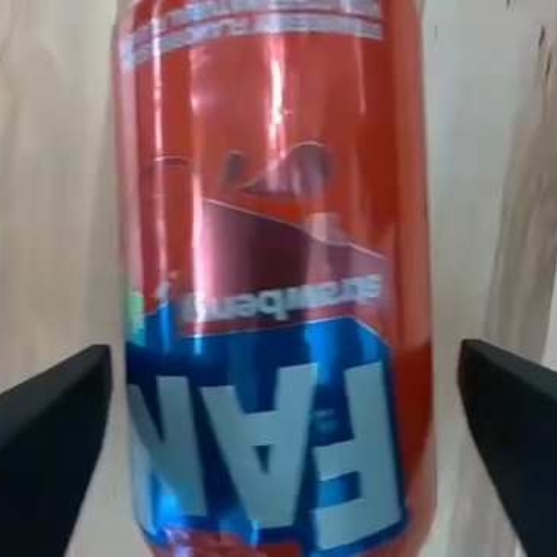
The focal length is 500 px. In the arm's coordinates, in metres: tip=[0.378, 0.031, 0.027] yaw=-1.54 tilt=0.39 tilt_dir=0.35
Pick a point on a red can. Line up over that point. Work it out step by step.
Red can: at (268, 279)
Going straight down, the gripper lands at: (280, 369)
Error right in the picture ≈ 0.000 m
Error up in the picture ≈ 0.019 m
Picture right, in the arm's axes = (cos(yaw), sin(yaw)) = (cos(-1.54), sin(-1.54)) = (0.031, -1.000)
Picture up, in the arm's axes = (-sin(yaw), cos(yaw)) = (1.000, 0.031)
Move = error right × picture right + error up × picture up = 0.000 × (0.031, -1.000) + 0.019 × (1.000, 0.031) = (0.019, 0.001) m
New position = tip + move = (0.378, 0.031) + (0.019, 0.001) = (0.397, 0.032) m
Length of the move = √(0.019² + 0.001²) = 0.019 m
Lined up before the move (within 0.02 m)? 0.019 < 0.02, so yes
